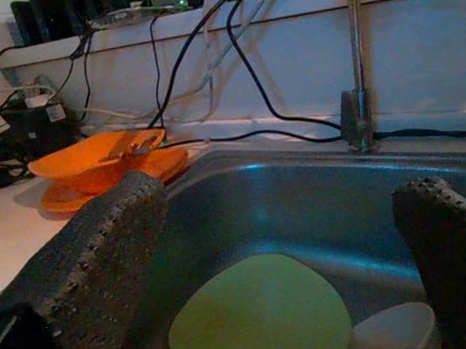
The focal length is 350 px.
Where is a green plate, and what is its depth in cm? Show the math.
Location: (267, 317)
Opposite edges: (178, 314), (348, 314)
Apparent size = 348 - 178 = 170 px
Real size ~ 23.0 cm
Distance from the camera = focal length * real size / apparent size = 350 * 23.0 / 170 = 47.4 cm
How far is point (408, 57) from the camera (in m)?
0.48
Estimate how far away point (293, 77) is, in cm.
55.9
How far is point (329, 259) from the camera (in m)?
0.54
